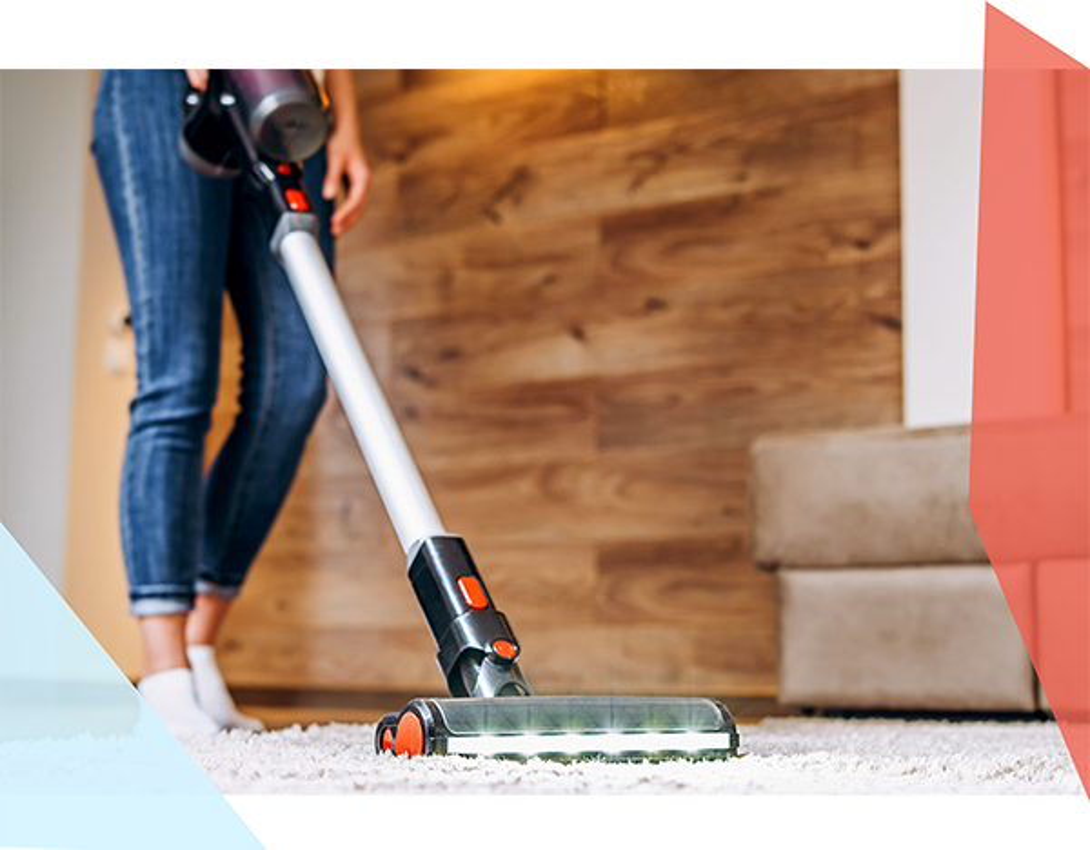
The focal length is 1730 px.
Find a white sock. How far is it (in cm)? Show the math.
Location: (217, 691)
Opposite edges: (188, 647), (251, 731)
Size in pixels = √((251 - 188)² + (731 - 647)²) = 105 px
Physical size ≈ 16.6 cm
Depth = focal length · physical size / size in pixels = 1730 · 16.6 / 105 = 273.5 cm
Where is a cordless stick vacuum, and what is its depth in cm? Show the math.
Location: (436, 558)
Opposite edges: (213, 68), (562, 760)
Size in pixels = √((562 - 213)² + (760 - 68)²) = 775 px
Physical size ≈ 96.6 cm
Depth = focal length · physical size / size in pixels = 1730 · 96.6 / 775 = 215.6 cm
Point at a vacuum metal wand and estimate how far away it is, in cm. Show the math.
Location: (358, 391)
Opposite edges: (293, 231), (424, 536)
Size in pixels = √((424 - 293)² + (536 - 231)²) = 332 px
Physical size ≈ 45.2 cm
Depth = focal length · physical size / size in pixels = 1730 · 45.2 / 332 = 235.5 cm
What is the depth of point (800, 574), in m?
3.499
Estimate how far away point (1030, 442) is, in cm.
328.1
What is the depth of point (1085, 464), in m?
3.208
